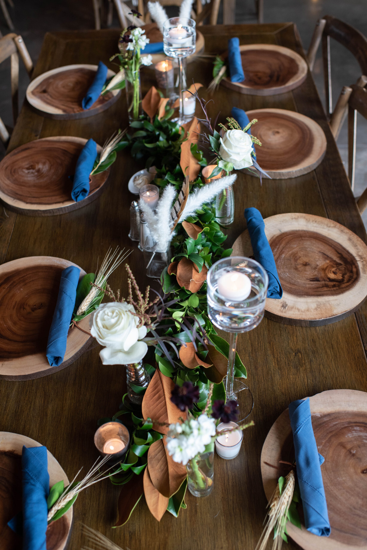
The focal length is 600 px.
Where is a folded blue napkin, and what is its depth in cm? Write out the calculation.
Position in the image: (309, 469)
Edge pixels: (297, 399), (320, 535)
Apparent span = √((320 − 297)² + (535 − 399)²) = 138 px
Actual span ≈ 24.3 cm
Depth = focal length × actual span / apparent span = 600 × 24.3 / 138 = 105.7 cm
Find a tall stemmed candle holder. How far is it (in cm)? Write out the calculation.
Position in the image: (236, 302)
Edge pixels: (229, 400), (238, 255)
Apparent span = √((238 − 229)² + (400 − 255)²) = 145 px
Actual span ≈ 24.8 cm
Depth = focal length × actual span / apparent span = 600 × 24.8 / 145 = 102.6 cm
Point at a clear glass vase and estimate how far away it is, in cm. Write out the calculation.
Position in the image: (201, 472)
Edge pixels: (197, 496), (209, 443)
Apparent span = √((209 − 197)² + (496 − 443)²) = 54 px
Actual span ≈ 9.4 cm
Depth = focal length × actual span / apparent span = 600 × 9.4 / 54 = 104.4 cm
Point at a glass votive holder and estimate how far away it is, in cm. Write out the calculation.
Position in the image: (228, 440)
Edge pixels: (227, 460), (230, 422)
Apparent span = √((230 − 227)² + (460 − 422)²) = 38 px
Actual span ≈ 7.1 cm
Depth = focal length × actual span / apparent span = 600 × 7.1 / 38 = 112.1 cm
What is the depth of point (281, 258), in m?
1.474
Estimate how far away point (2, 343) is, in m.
1.323
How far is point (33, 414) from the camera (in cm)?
122.5
